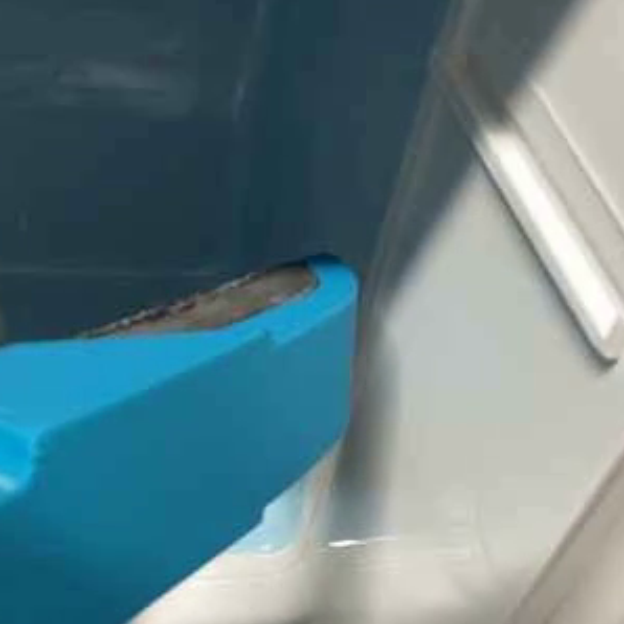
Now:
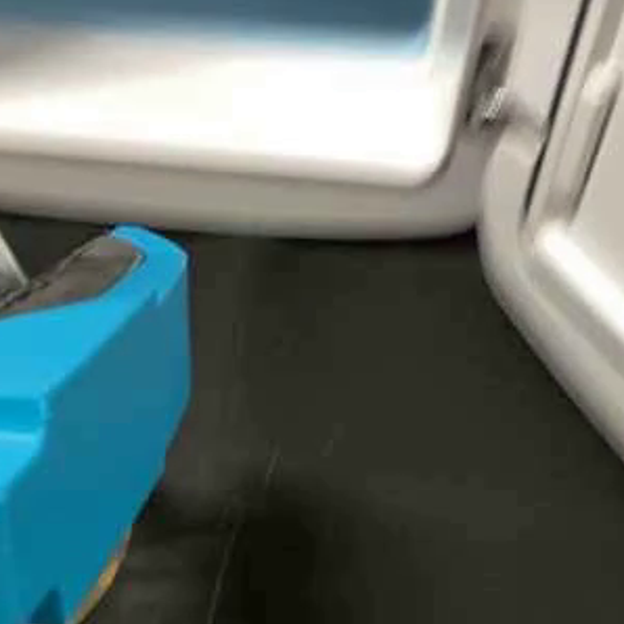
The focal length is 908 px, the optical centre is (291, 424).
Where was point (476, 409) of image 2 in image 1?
out of view
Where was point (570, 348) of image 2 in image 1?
out of view
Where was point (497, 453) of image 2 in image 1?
out of view
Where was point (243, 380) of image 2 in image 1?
out of view
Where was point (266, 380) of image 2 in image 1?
out of view
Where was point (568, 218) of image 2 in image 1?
out of view
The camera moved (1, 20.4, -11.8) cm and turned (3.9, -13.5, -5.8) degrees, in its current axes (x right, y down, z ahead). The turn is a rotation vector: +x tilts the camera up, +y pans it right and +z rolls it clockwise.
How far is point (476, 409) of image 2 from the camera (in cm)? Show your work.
Same point in image 1: out of view, so can't triangulate
Depth ≈ 28.8 cm
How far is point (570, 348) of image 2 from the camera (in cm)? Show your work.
Same point in image 1: out of view, so can't triangulate
Depth ≈ 28.4 cm
